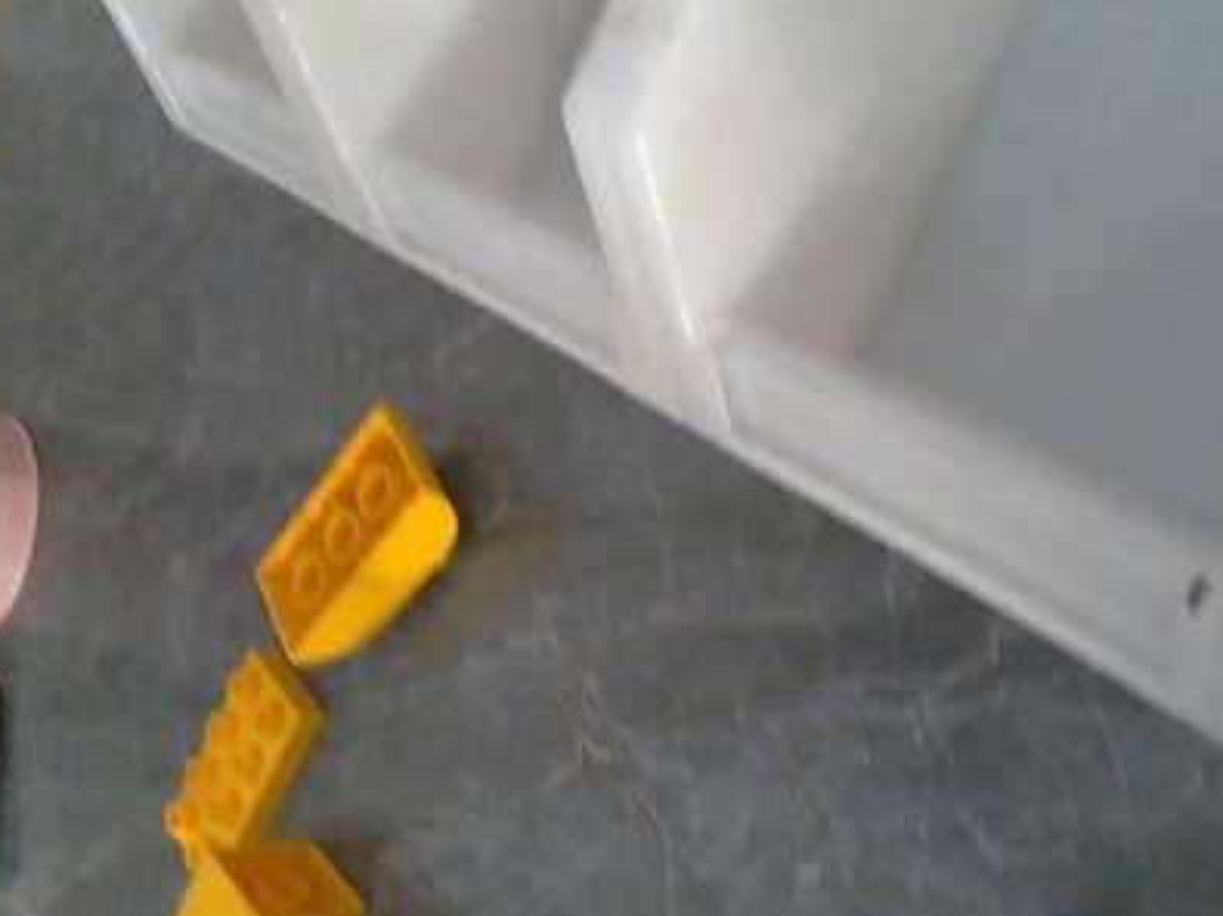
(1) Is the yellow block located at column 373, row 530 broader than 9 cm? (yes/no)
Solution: No.
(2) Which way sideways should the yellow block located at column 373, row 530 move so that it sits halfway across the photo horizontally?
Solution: Right.
